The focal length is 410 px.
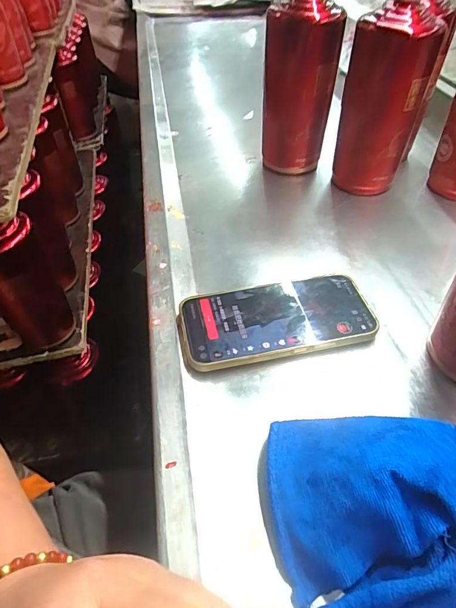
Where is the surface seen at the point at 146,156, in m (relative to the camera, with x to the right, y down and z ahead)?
(-0.107, -0.193, 0.548)

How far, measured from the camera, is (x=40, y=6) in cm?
66.4

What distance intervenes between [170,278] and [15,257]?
7.12 inches

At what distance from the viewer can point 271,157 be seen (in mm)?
546

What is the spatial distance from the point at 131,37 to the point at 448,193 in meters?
1.152

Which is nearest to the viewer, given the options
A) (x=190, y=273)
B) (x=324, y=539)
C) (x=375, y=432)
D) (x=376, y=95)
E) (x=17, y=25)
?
(x=324, y=539)

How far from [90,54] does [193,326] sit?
0.857 metres

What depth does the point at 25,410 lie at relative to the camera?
0.641 meters

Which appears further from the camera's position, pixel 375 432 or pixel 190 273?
pixel 190 273

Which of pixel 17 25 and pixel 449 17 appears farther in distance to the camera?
pixel 17 25

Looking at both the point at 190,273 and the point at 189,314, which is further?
the point at 190,273

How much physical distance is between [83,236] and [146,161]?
0.244 meters

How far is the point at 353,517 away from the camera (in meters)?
0.204

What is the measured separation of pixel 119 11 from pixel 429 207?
1118 mm

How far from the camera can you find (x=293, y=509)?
22.9cm

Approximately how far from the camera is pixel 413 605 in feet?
0.611

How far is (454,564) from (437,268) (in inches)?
10.93

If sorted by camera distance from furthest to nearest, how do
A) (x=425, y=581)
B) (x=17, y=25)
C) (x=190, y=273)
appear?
(x=17, y=25), (x=190, y=273), (x=425, y=581)

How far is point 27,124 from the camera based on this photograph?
0.516m

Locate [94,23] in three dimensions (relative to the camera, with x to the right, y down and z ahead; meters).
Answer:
(-0.364, -0.763, 1.155)

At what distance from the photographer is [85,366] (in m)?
0.581

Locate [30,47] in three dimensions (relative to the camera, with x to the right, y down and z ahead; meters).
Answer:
(-0.333, -0.433, 0.717)

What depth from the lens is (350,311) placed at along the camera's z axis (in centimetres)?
34.1
